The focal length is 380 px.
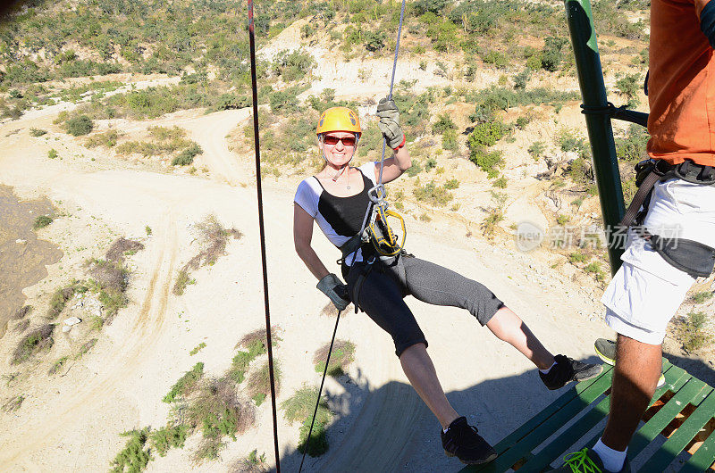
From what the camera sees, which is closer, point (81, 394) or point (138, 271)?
point (81, 394)

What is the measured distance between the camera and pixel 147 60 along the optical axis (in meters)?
33.0

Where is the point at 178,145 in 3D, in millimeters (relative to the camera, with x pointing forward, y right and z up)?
(19062, -8921, 4516)

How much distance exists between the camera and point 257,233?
530 inches

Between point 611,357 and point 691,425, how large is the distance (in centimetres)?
74

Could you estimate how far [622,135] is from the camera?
1420cm

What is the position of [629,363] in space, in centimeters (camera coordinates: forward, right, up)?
(197, 140, -66)

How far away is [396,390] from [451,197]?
7482 millimetres

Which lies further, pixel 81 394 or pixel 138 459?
pixel 81 394

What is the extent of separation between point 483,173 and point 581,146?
345 centimetres

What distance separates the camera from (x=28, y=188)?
54.0ft

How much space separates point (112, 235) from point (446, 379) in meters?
12.2

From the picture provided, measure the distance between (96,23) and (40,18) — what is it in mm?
6042

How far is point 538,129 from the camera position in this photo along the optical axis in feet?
49.9

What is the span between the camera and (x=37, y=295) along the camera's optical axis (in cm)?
1117

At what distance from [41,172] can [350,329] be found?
1725 centimetres

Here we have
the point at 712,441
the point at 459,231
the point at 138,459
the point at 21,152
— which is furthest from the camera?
the point at 21,152

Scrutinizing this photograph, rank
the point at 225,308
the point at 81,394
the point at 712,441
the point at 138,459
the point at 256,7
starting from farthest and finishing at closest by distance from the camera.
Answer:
the point at 256,7 → the point at 225,308 → the point at 81,394 → the point at 138,459 → the point at 712,441

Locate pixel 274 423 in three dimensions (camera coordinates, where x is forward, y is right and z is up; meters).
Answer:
(3.06, -0.66, -1.50)

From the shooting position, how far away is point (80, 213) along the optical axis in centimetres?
1473

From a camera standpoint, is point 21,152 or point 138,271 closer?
point 138,271

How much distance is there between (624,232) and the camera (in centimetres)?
258

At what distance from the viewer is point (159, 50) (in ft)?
109
